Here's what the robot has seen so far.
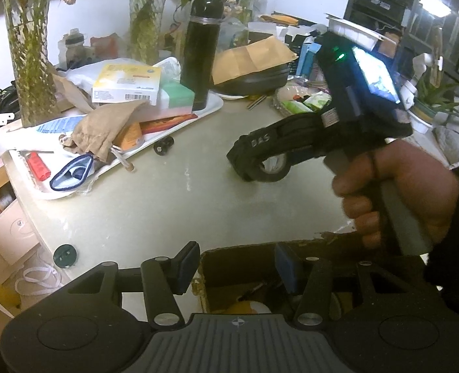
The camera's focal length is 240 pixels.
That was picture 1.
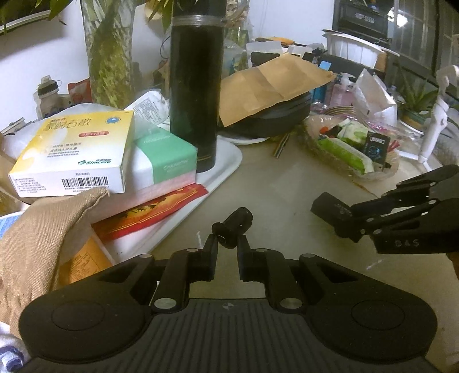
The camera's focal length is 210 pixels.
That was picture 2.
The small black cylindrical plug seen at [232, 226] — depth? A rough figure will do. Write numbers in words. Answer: one hundred fifty-two millimetres
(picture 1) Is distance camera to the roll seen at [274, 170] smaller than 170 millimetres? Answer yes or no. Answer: no
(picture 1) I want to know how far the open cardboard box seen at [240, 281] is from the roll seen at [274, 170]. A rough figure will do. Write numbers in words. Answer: one hundred forty-eight millimetres
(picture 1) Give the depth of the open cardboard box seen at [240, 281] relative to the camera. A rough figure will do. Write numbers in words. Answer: two hundred twenty-seven millimetres
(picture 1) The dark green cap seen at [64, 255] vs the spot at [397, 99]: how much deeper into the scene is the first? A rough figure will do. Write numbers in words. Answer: fifty-four millimetres
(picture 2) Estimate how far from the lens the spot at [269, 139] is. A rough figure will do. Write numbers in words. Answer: three hundred ninety millimetres
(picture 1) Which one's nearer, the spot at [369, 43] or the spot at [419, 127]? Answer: the spot at [369, 43]
